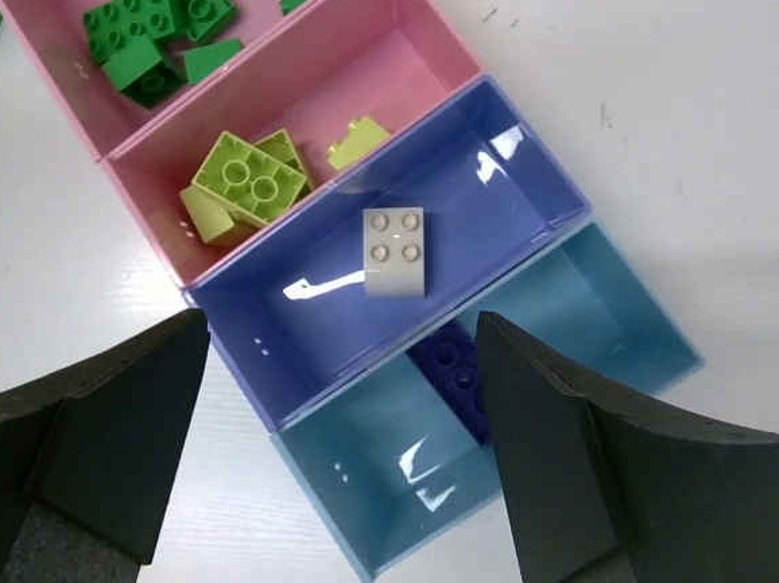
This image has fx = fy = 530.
What's the along-axis gap between the gripper tips and the blue bin at [298, 326] (inches)? 3.2 inches
Is the dark green lego at [139, 70] beyond where the jaws end up after a 5.7 inches advance along their pointing direction? Yes
what sideways move puts the gripper in line with the dark green lego at [139, 70] (inches)? Left 4.6 inches
